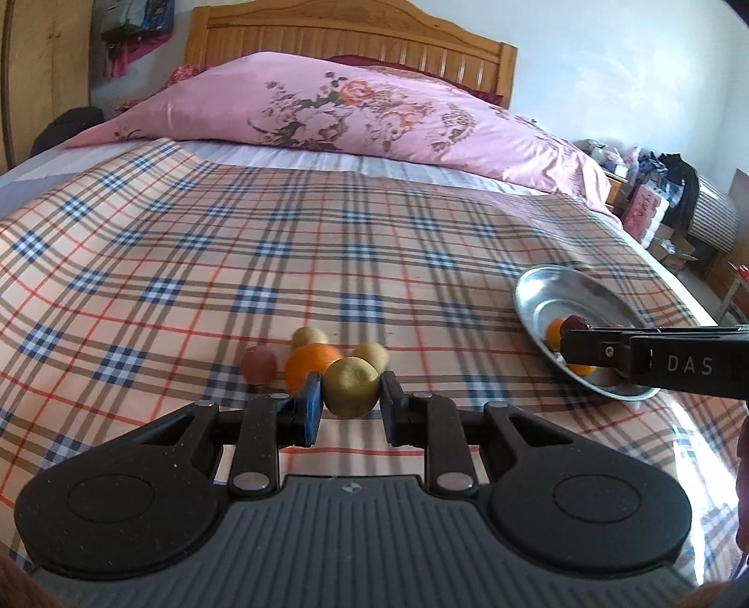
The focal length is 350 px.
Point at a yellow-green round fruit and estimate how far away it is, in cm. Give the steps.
Location: (349, 380)
Edge pixels: (351, 357), (351, 418)
Span in pixels = 418 - 357 = 61 px
Physical span ≈ 2.6 cm
Distance from the camera = focal length * physical span / span in pixels = 350 * 2.6 / 61 = 14.9 cm
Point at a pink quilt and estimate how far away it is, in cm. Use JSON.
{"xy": [261, 97], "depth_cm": 72.7}
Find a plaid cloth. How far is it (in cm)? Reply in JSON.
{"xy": [141, 277], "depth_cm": 31.9}
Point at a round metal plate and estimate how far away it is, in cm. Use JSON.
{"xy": [550, 292], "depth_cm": 37.9}
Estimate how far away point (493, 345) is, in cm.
30.7
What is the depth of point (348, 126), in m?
0.766
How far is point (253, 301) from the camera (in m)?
0.316
